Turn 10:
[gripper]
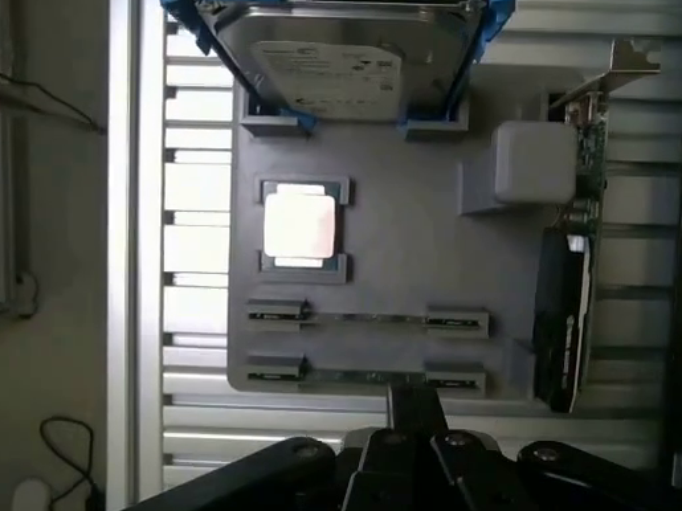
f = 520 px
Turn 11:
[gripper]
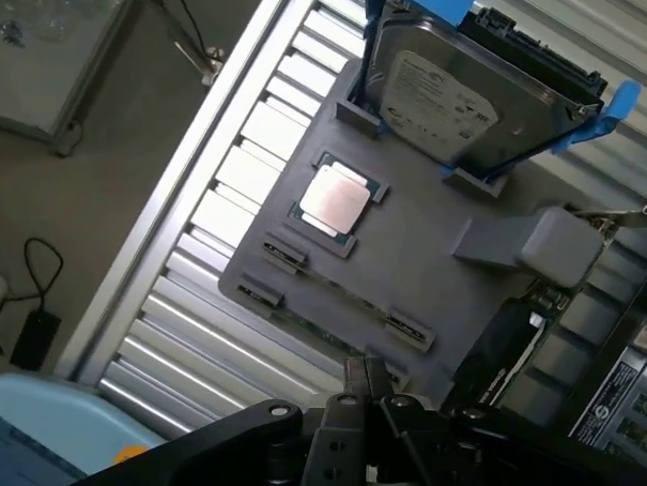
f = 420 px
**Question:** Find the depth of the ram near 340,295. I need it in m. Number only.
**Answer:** 0.327

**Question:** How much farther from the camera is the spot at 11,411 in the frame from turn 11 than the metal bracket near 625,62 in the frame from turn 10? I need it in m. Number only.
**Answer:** 0.106

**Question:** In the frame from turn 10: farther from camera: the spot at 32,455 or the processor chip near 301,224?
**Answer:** spot at 32,455

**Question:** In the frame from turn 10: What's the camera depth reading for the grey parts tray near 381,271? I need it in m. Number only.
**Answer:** 0.327

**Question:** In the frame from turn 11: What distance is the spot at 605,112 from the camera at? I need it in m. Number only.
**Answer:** 0.165

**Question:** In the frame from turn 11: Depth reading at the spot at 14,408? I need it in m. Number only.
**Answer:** 0.300

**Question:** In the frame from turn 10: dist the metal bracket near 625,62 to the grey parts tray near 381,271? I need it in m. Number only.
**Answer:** 0.178

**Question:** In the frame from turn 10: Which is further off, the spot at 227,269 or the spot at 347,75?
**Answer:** spot at 227,269

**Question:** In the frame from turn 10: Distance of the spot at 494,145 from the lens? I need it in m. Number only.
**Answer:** 0.190

